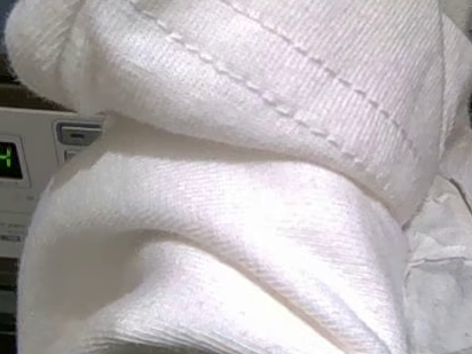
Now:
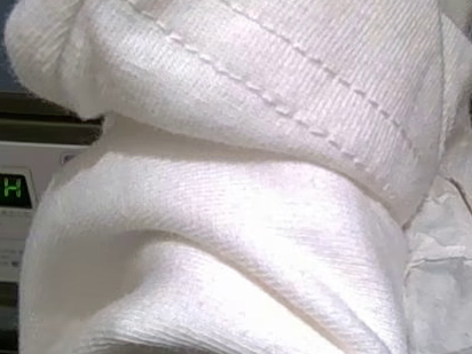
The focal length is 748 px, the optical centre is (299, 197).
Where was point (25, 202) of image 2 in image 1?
[16, 172]
